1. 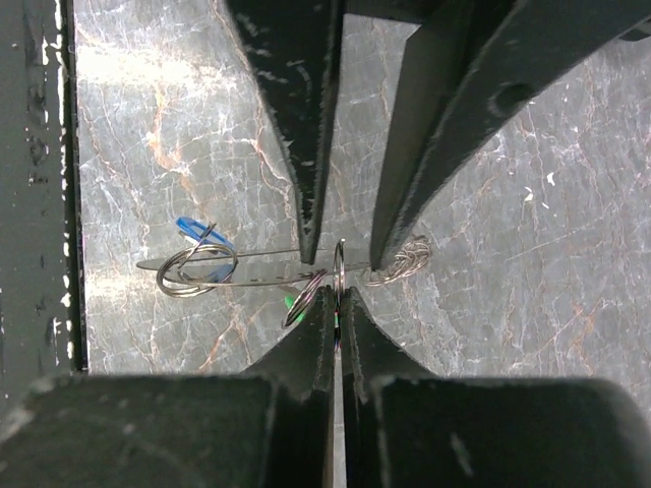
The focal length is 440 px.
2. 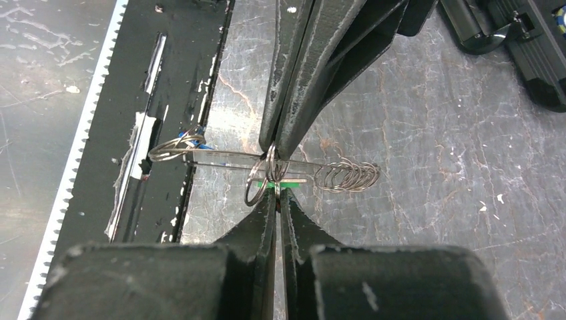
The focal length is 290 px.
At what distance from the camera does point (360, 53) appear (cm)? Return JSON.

{"answer_cm": 12.7}

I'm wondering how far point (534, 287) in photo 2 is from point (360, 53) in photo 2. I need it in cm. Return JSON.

{"answer_cm": 36.8}

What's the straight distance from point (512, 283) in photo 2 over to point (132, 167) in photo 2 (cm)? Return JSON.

{"answer_cm": 43.8}

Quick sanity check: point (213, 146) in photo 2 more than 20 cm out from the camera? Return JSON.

{"answer": true}

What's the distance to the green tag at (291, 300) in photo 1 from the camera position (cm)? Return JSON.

{"answer_cm": 32.0}

